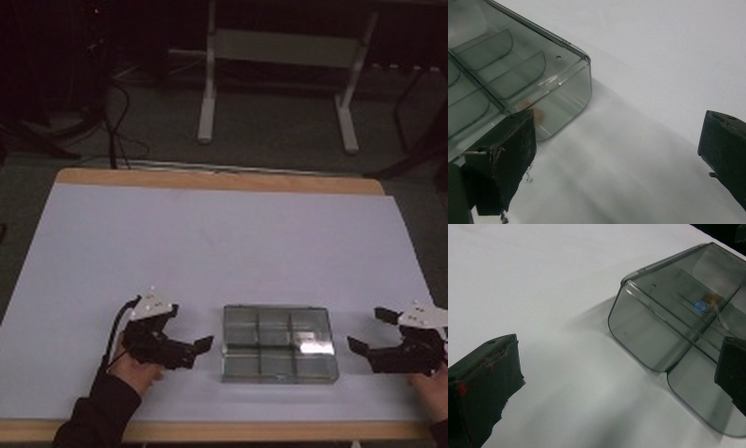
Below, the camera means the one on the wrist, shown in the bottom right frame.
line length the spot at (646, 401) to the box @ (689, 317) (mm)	114
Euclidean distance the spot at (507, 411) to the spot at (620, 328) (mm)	92
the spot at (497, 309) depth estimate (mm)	153
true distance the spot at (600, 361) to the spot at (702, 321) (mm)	128
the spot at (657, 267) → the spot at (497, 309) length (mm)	131
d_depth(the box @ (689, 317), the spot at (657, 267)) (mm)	42
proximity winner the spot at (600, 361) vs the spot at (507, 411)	spot at (507, 411)
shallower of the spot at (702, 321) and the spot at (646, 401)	spot at (646, 401)
